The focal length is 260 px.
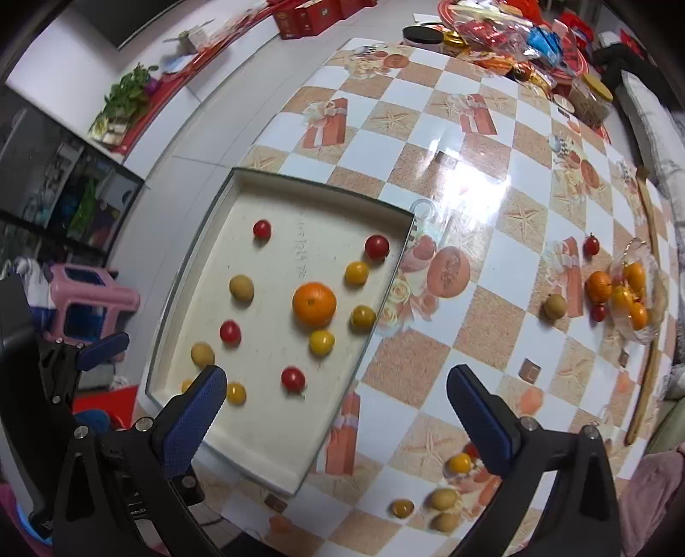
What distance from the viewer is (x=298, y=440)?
23.4 cm

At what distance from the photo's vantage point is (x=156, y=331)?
0.289 metres

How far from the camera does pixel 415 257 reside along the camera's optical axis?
24.7 cm

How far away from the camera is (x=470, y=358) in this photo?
0.221 m

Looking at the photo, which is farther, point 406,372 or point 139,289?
point 139,289

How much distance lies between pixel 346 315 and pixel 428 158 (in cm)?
20.1

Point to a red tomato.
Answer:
(592,245)

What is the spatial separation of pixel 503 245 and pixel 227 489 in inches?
16.66

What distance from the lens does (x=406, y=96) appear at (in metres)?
0.284

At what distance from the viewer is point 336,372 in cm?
24.0

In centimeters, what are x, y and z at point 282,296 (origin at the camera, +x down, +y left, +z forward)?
(0.4, 5.3, 25.8)

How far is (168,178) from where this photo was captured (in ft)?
3.617

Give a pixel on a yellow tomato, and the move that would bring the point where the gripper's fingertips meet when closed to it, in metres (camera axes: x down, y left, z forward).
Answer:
(459,463), offset (0.123, -0.114, 0.060)

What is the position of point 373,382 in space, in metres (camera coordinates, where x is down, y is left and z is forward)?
(0.084, -0.035, 0.235)

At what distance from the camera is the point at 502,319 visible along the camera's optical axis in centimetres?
22.0

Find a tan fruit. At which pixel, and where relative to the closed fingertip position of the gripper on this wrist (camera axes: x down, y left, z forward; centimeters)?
[555,306], offset (-2.2, -21.4, 6.3)

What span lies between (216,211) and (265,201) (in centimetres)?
5.7

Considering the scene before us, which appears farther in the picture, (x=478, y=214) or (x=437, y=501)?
(x=478, y=214)

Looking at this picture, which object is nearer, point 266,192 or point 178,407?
point 178,407

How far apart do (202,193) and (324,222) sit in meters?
1.043
